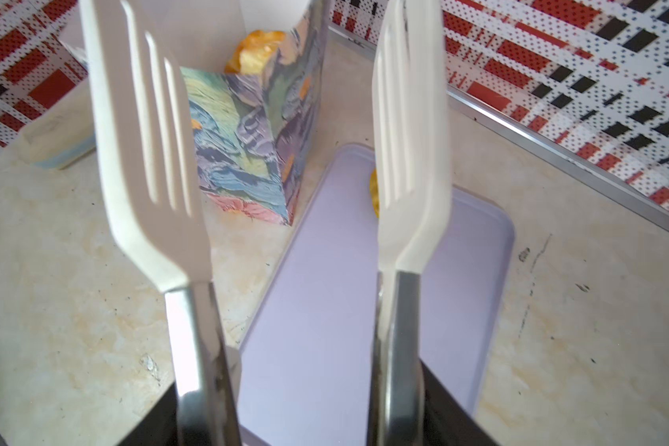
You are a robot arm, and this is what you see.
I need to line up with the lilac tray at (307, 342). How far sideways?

right by 0.011 m

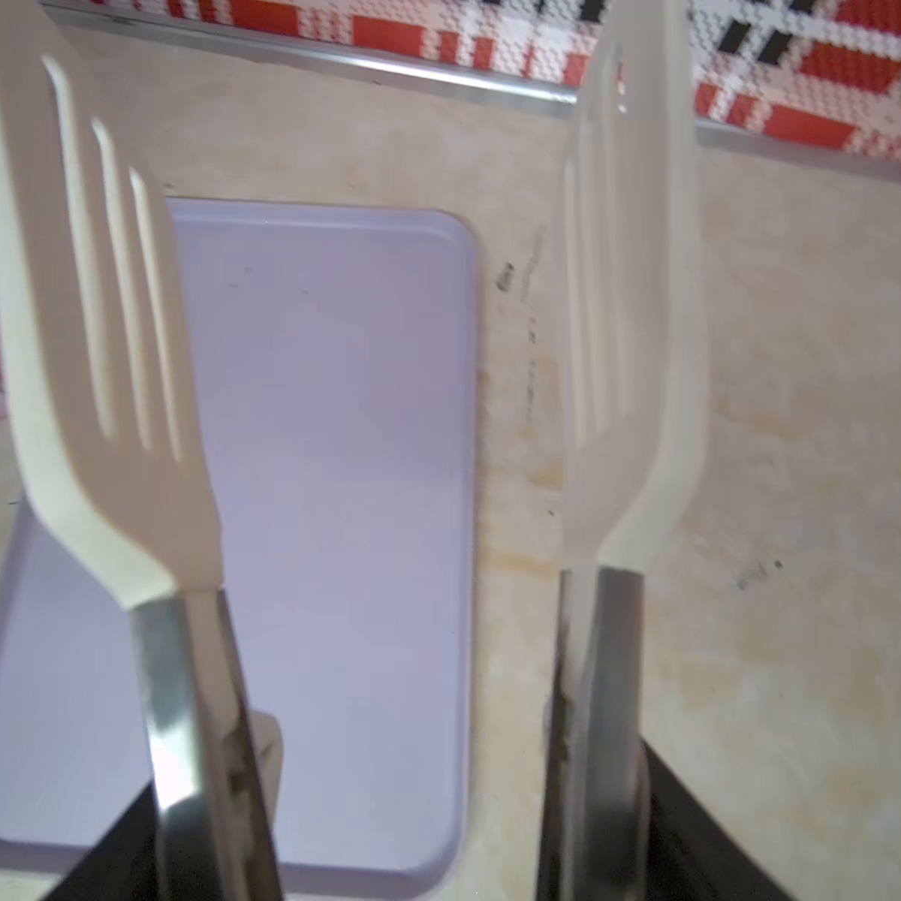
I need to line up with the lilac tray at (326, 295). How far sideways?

left by 0.048 m

